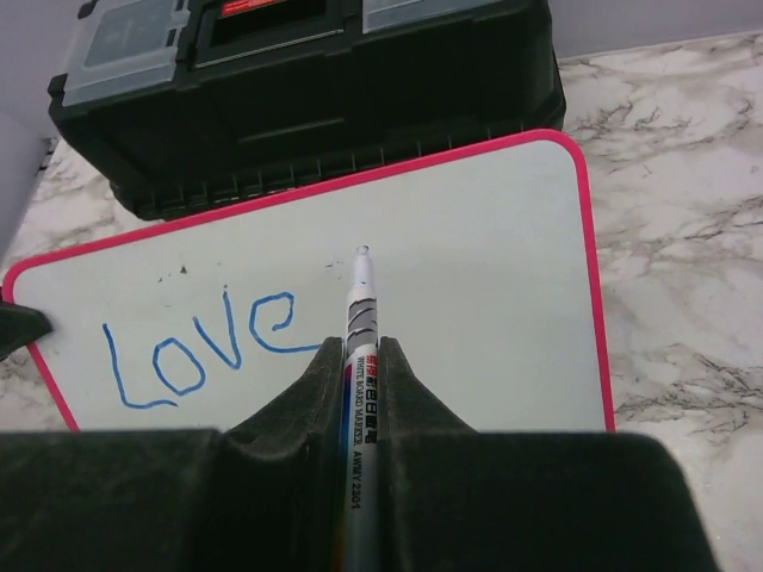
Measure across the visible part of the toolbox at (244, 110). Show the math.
Physical size ~ 41.5 cm
Endpoints: (49, 110), (565, 110)
Size in the image = 565 - 49 = 516 px
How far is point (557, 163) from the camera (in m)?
0.240
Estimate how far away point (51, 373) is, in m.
0.294
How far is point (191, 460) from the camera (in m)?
0.035
